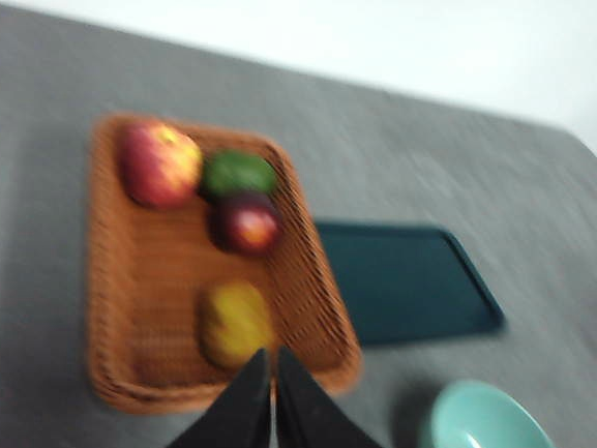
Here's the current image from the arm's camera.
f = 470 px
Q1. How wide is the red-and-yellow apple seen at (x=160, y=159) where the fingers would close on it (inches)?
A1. 3

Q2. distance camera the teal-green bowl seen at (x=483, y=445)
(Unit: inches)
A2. 17

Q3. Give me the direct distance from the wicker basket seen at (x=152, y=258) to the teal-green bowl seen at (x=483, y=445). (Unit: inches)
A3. 13

